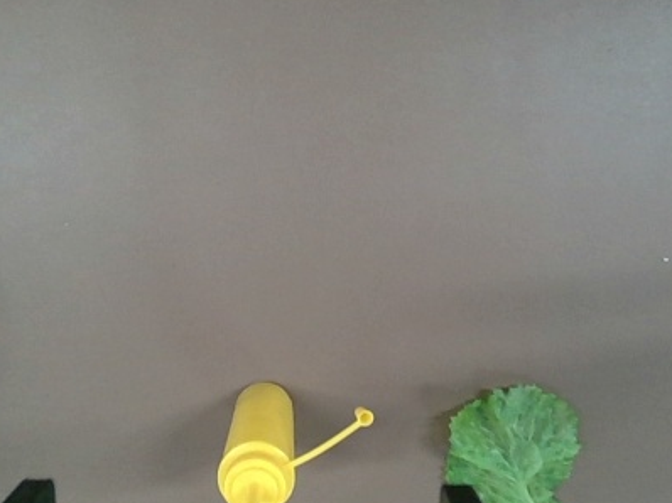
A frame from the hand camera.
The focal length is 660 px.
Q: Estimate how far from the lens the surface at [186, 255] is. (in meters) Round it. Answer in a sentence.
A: The camera is separated from the surface at [186, 255] by 0.52 m.
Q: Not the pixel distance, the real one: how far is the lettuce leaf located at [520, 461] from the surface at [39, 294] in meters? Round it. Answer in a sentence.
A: The straight-line distance between the lettuce leaf located at [520, 461] and the surface at [39, 294] is 0.41 m.
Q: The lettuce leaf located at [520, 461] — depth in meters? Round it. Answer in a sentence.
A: The estimated depth of the lettuce leaf located at [520, 461] from the camera is 0.53 m.
